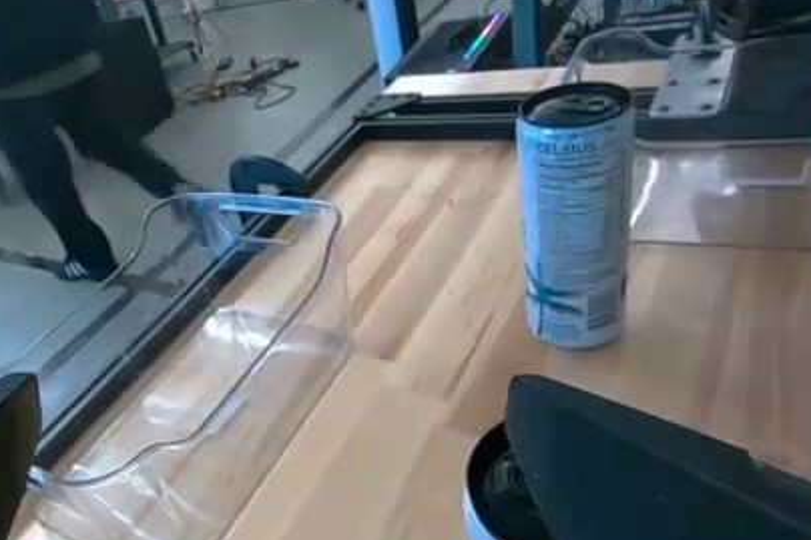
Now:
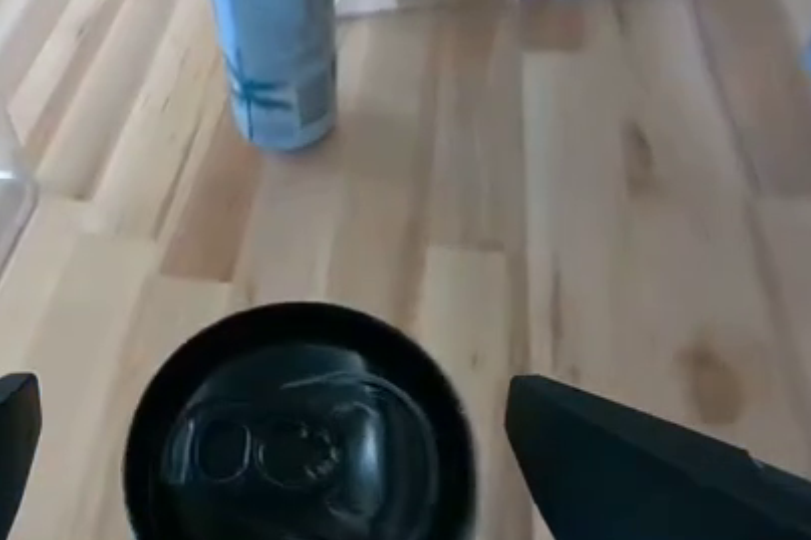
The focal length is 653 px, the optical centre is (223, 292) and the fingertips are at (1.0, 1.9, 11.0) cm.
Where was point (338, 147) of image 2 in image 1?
[621, 352]
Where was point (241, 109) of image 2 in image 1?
[534, 309]
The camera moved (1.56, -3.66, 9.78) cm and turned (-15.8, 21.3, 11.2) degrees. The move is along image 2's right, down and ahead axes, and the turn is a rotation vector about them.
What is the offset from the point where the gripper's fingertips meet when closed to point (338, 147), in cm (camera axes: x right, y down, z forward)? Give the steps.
Match in image 1: (621, 352)
Lens distortion: small
Corrected for the turn = (621, 352) rotated by (15.8, -21.3, -11.2) degrees = (332, 125)
Shift in y = 125 - 147 = -22 px
Pixels from centre = 125 - 292 = -167 px
Depth = (focal length * move down - pixels from centre * move ahead) / shift = (653 * (-3.66) - (-167) * 9.78) / (-22) = (-2389.98 - (-1633.26)) / (-22) = -756.72 / (-22) = 34.4 cm
Right of the camera = (x - centre x) * depth / focal length = (338 - 223) * 34.4 / 653 = 6.1 cm
Down from the camera = (y - centre y) * depth / focal length = (147 - 292) * 34.4 / 653 = -7.6 cm
From the fingertips = (right, down, depth) - fingertips = (6.1, -7.6, 34.4) - (1.0, 1.9, 11.0) = (5.1, -9.5, 23.4) cm
Would closing now pinch that exact spot? no
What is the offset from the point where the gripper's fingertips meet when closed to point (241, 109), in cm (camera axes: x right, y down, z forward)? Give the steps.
Match in image 1: (534, 309)
Lens distortion: small, but the parallax is too slight for a reliable depth
Depth ~ 33.7 cm
Right of the camera = (x - centre x) * depth / focal length = (241 - 223) * 33.7 / 653 = 0.9 cm
Down from the camera = (y - centre y) * depth / focal length = (109 - 292) * 33.7 / 653 = -9.4 cm
From the fingertips = (right, down, depth) - fingertips = (0.9, -9.4, 33.7) - (1.0, 1.9, 11.0) = (-0.1, -11.3, 22.7) cm
Would closing now pinch that exact spot? no
